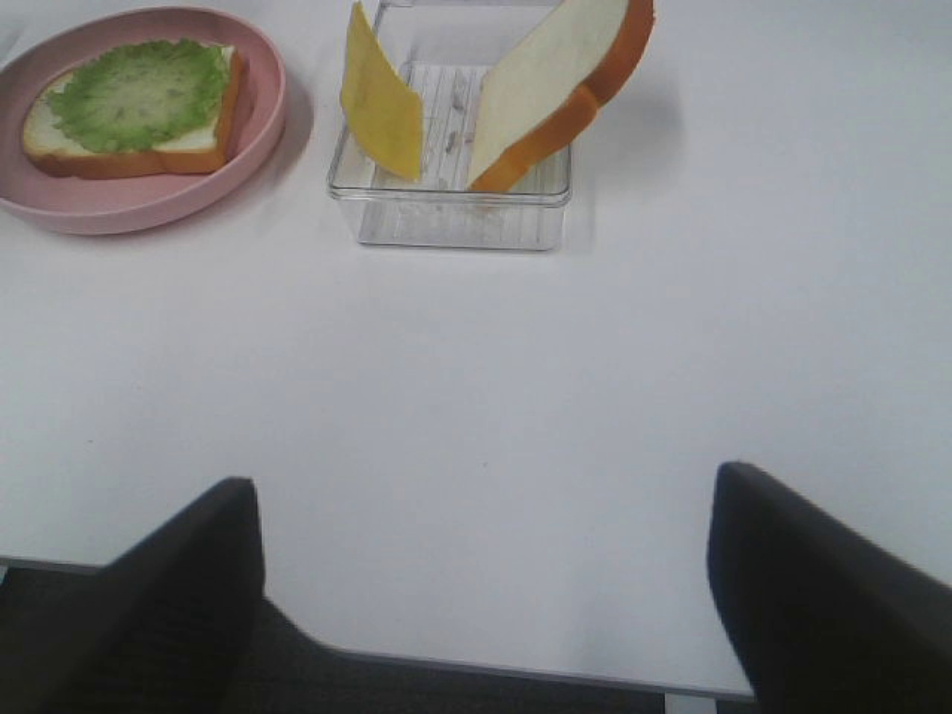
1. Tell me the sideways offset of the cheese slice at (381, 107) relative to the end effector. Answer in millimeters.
50 mm to the left
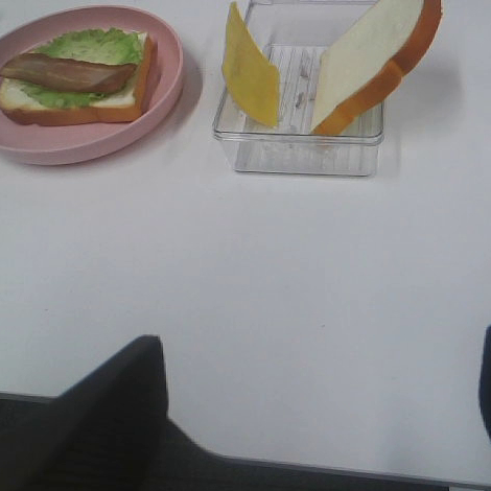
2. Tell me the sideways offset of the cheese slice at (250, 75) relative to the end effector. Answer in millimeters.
50 mm to the left
